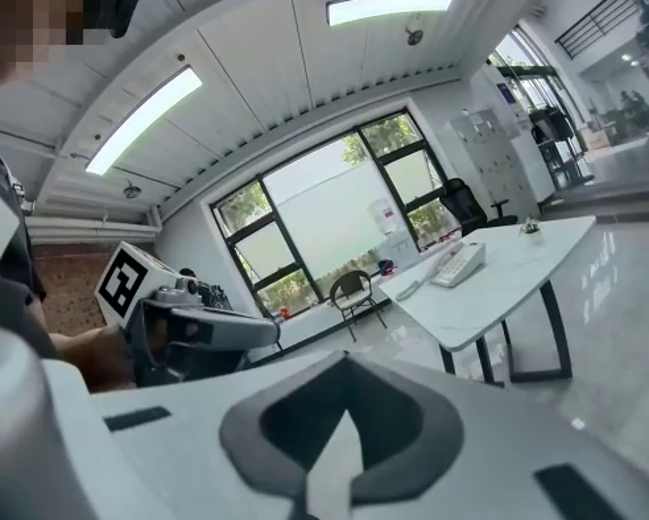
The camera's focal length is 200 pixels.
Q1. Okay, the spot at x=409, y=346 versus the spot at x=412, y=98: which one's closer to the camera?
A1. The spot at x=409, y=346 sits closer.

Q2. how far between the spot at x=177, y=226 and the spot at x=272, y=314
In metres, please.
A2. Best guess: 2.02 m.

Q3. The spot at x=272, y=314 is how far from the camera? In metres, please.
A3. It's 3.04 m away.

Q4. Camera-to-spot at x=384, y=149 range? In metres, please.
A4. About 2.77 m.

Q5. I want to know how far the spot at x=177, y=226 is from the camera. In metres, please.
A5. Its depth is about 2.80 m.

